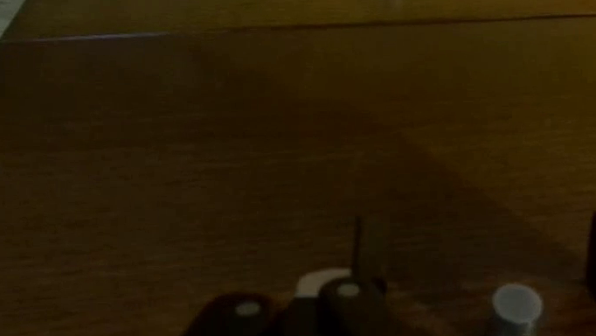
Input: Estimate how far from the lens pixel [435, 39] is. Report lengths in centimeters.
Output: 26.7 cm
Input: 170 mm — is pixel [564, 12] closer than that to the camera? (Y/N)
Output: N
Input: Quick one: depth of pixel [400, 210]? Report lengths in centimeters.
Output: 18.9 cm
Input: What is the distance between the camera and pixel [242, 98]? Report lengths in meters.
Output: 0.241 m
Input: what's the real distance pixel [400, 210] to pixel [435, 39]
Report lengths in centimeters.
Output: 10.6 cm
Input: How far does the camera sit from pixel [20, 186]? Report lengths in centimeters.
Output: 21.0 cm
